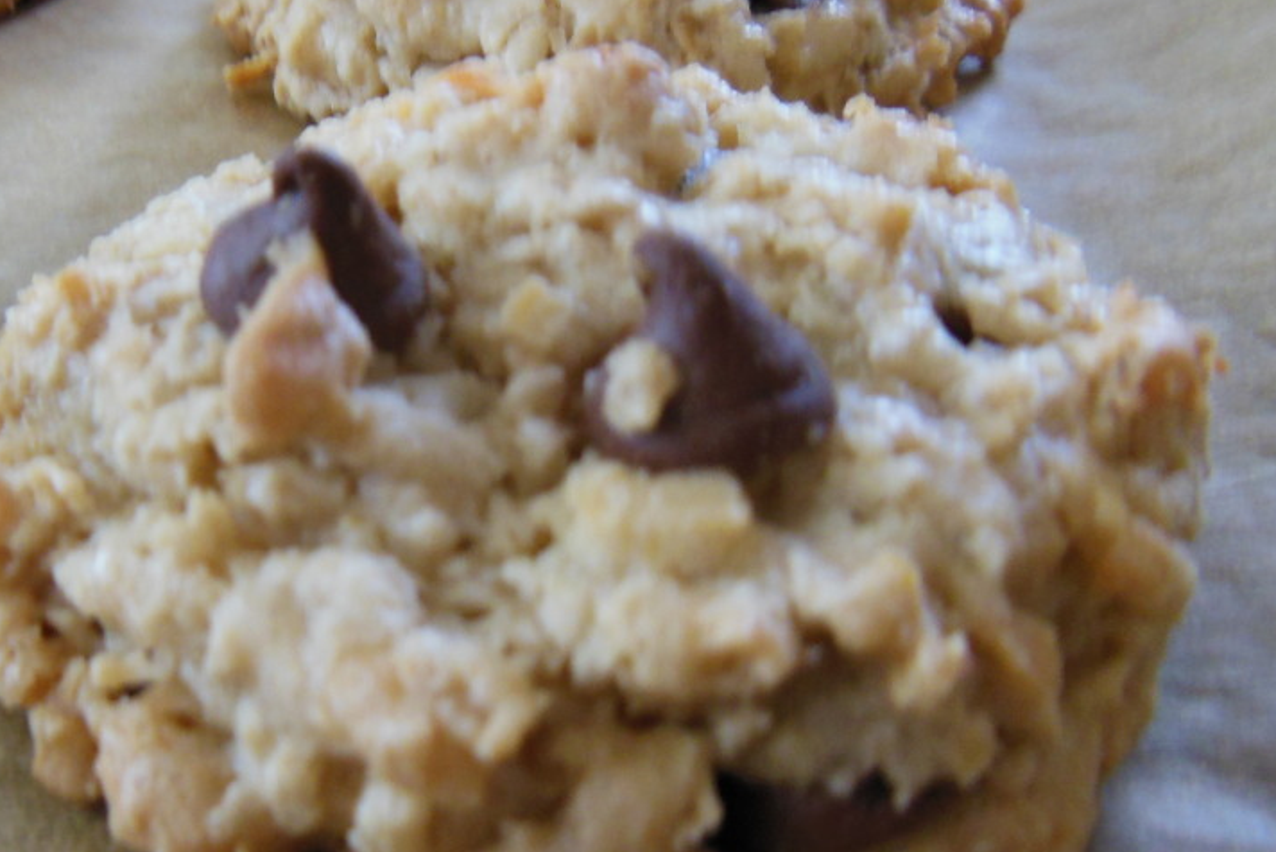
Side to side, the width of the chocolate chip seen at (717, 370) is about one centimetre.
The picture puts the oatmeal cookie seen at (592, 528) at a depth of ten centimetres.
